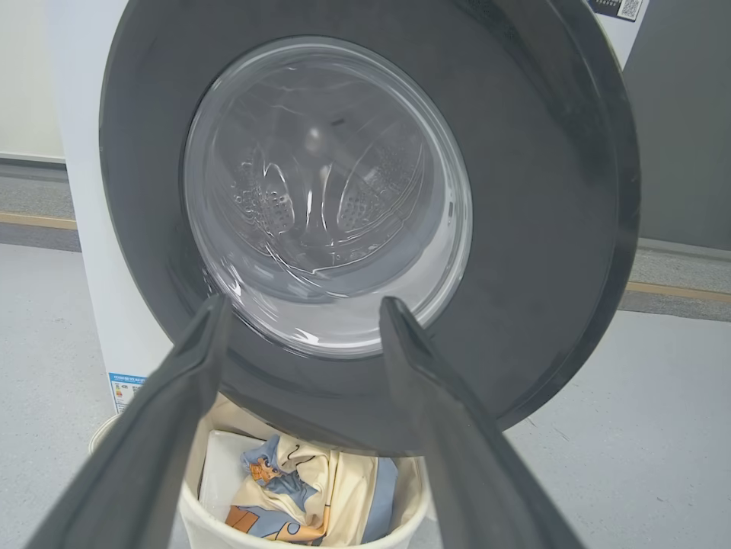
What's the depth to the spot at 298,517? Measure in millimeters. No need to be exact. 419
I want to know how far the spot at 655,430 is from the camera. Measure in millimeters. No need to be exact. 923
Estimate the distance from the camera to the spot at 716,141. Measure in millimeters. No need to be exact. 1529
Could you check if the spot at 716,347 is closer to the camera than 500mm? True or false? False.
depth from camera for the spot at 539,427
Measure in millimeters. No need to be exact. 857
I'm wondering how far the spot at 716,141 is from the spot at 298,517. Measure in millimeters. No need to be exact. 1987
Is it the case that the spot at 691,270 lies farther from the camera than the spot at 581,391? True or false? True.
